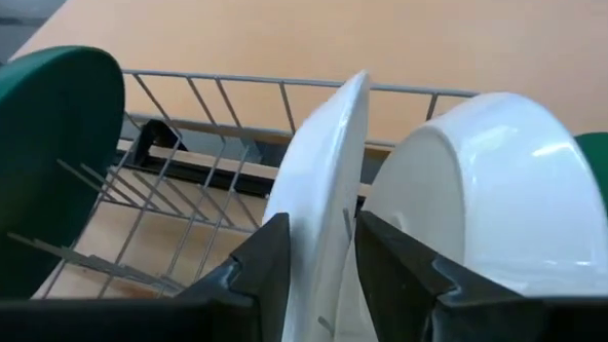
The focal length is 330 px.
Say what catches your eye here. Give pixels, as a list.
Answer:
- upright white plate [320,206]

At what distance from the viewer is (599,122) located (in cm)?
39.6

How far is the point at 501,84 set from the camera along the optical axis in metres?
0.447

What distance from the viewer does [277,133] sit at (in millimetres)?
452

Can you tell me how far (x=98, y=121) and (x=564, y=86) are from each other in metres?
0.544

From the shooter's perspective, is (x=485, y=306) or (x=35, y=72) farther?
(x=35, y=72)

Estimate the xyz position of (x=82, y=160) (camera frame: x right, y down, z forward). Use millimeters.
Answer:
(-224, -10, 329)

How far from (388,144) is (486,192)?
0.280m

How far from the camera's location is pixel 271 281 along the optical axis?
0.067 meters

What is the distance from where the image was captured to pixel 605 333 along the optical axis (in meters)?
0.036

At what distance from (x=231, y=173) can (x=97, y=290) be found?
215mm

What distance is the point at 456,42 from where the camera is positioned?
1.636ft

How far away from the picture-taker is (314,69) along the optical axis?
519 mm

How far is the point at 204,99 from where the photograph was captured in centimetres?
52.9

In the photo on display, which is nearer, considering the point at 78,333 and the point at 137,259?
the point at 78,333

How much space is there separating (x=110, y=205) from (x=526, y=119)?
1.590 feet

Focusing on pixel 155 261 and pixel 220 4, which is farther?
pixel 220 4

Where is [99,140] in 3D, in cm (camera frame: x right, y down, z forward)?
(-20.9, -3.1, 33.1)
